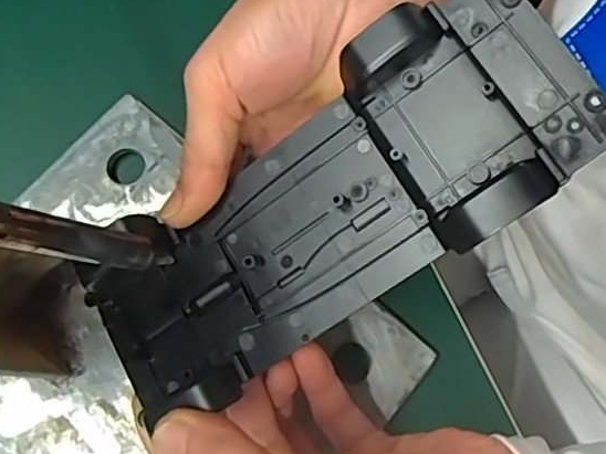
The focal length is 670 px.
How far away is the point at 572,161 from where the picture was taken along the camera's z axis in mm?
204

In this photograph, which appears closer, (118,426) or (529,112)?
(529,112)

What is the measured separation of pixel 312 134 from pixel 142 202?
11.3 cm

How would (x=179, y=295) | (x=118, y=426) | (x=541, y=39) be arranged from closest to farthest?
(x=541, y=39)
(x=179, y=295)
(x=118, y=426)

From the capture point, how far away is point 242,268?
250mm

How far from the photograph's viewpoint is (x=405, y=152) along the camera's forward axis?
0.738 feet

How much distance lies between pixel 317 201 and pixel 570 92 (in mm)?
91

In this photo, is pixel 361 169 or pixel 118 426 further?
pixel 118 426

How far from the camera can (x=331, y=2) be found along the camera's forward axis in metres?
0.224

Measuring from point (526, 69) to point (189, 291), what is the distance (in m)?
0.144

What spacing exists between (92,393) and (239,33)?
0.172 m

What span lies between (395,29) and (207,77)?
67 millimetres

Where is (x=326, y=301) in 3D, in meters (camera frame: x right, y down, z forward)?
(0.008, 0.026, 0.234)

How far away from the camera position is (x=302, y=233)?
0.242 metres

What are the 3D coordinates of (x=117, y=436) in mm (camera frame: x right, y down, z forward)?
(-80, 90, 295)

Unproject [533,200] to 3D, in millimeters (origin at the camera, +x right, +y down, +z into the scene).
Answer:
(68, -8, 197)

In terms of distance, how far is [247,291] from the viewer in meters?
0.248

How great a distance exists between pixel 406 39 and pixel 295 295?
95 mm

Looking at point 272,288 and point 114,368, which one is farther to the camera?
point 114,368

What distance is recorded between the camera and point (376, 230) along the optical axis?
0.230 metres

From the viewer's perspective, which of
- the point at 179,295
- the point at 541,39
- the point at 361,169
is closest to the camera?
the point at 541,39

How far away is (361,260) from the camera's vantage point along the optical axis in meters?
0.231

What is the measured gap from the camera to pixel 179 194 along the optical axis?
9.81 inches
